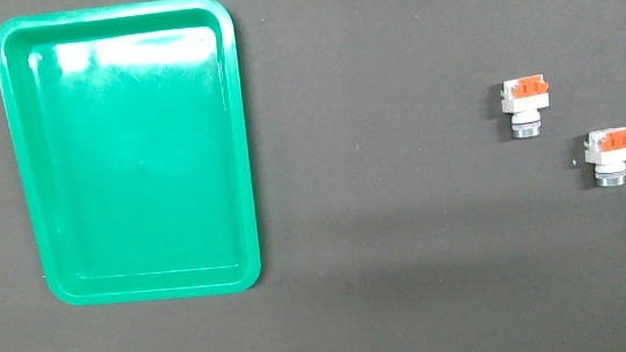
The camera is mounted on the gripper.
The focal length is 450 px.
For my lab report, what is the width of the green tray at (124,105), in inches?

10.3 inches

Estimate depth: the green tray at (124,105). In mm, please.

517 millimetres

